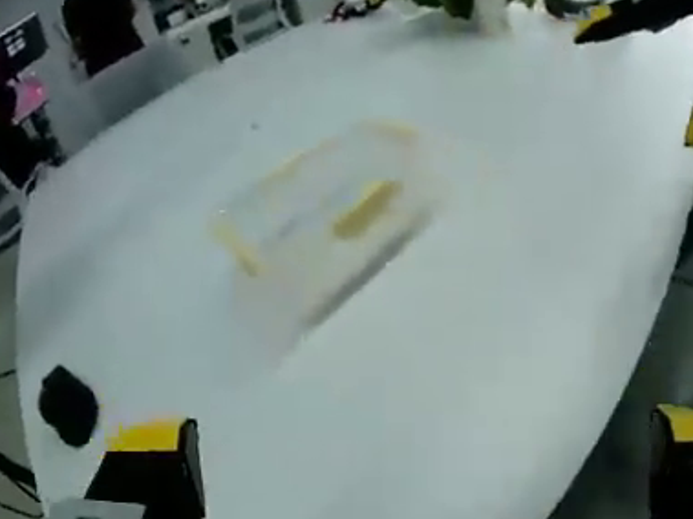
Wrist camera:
How far from the camera would you say the surface at [395, 262] is?
A) 7 cm B) 3 cm C) 15 cm D) 33 cm
D
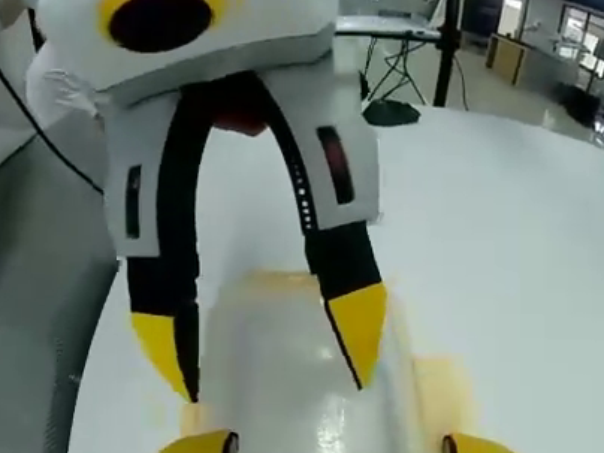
How far from the camera would you say the surface at [564, 210] is?
A) 33 cm B) 16 cm C) 69 cm
A
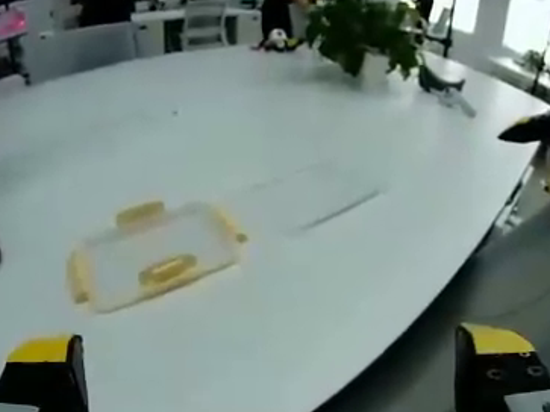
How far from the camera would you say the surface at [79, 187] is?
A) 42 cm B) 25 cm
A
